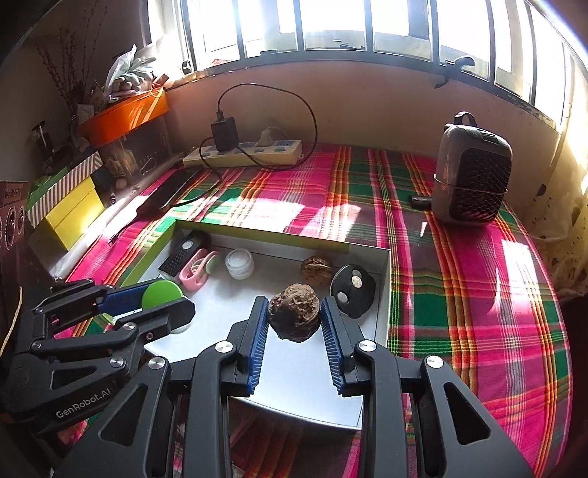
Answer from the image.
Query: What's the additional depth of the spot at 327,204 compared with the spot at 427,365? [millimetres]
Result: 236 mm
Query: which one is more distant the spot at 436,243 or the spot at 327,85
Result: the spot at 327,85
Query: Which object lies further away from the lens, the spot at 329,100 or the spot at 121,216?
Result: the spot at 329,100
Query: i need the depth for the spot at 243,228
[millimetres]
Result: 222 mm
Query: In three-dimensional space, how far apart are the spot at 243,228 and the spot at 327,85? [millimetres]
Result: 366 mm
